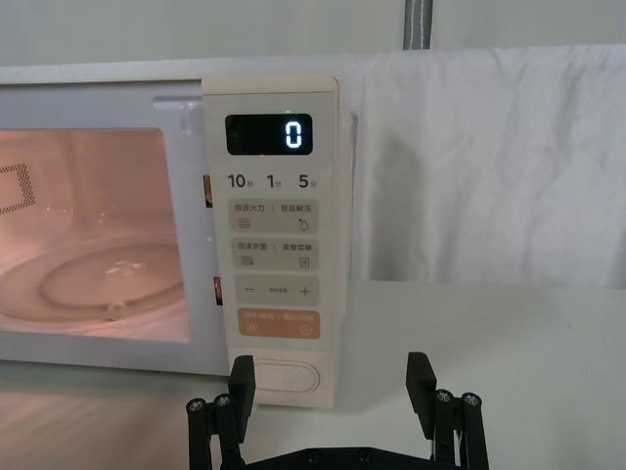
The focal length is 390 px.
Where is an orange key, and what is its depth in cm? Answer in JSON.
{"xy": [279, 324], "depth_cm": 27.4}
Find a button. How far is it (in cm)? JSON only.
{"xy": [285, 378], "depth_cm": 29.1}
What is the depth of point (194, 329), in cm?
30.1
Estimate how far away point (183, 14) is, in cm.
68.7
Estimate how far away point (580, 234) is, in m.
0.564
